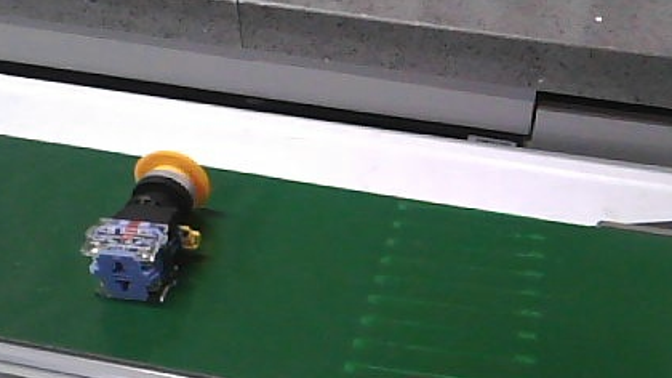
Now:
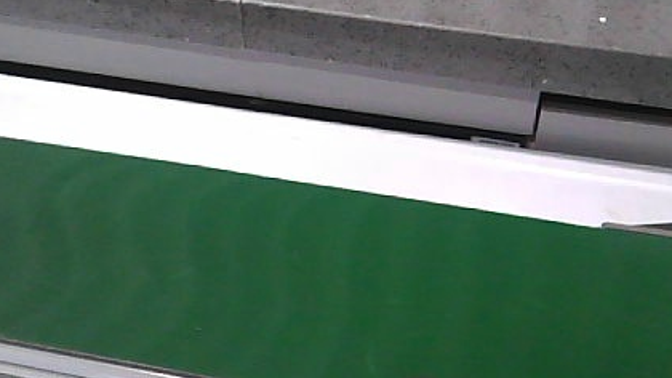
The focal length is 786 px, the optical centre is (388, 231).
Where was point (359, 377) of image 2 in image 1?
[359, 376]
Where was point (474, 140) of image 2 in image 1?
[471, 139]
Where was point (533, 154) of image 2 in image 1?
[531, 154]
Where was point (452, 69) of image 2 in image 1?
[449, 69]
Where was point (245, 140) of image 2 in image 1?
[243, 139]
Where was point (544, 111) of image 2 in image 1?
[541, 110]
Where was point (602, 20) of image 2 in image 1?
[598, 19]
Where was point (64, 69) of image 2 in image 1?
[62, 69]
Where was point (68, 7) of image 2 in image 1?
[65, 6]
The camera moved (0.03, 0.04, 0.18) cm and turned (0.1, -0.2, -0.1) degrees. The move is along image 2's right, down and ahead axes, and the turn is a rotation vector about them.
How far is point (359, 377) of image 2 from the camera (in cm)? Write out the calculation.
Same point in image 1: (359, 376)
Lens distortion: small
Without the rotation = (359, 376) rotated by (-0.1, 0.2, 0.1) degrees = (361, 377)
Shift in x = 361 - 359 = 2 px, too small to triangulate
Depth by eye ≈ 33.5 cm
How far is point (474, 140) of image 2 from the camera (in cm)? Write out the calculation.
Same point in image 1: (471, 139)
Lens distortion: small
Without the rotation = (471, 139) rotated by (-0.1, 0.2, 0.1) degrees = (474, 141)
Shift in y = 141 - 140 = 1 px, too small to triangulate
Depth by eye ≈ 62.3 cm
